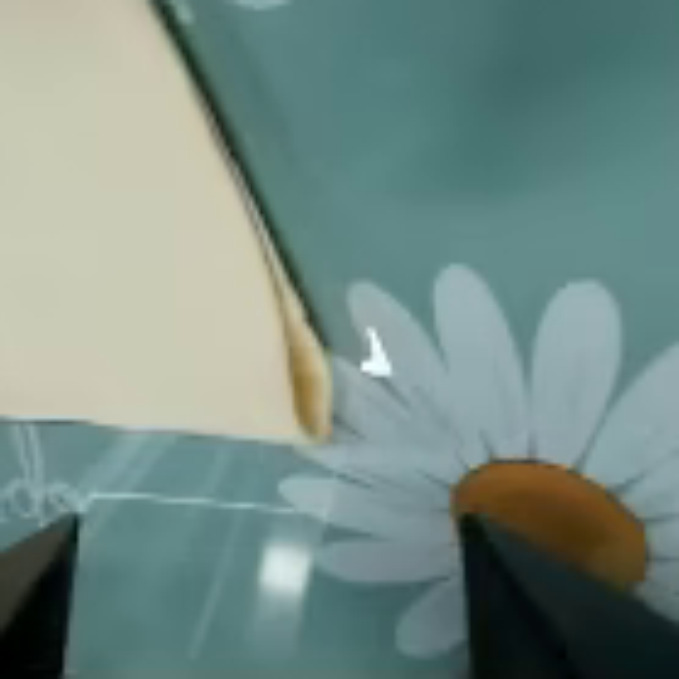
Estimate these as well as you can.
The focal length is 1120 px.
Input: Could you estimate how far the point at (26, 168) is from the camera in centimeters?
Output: 22.2 cm
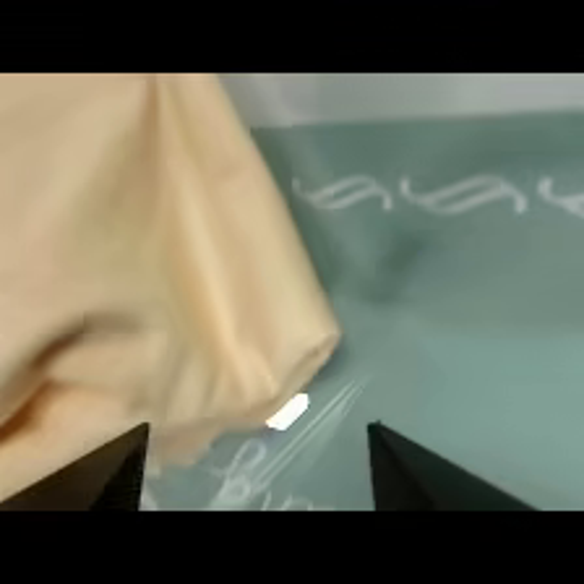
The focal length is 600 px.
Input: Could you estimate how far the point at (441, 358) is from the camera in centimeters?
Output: 17.5 cm
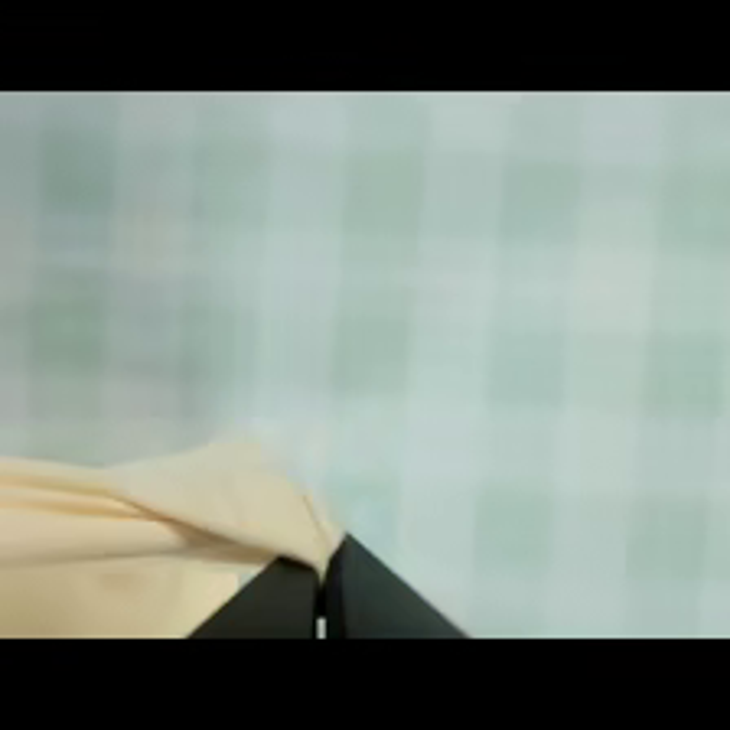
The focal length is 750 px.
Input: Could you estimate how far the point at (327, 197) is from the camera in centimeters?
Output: 38.8 cm
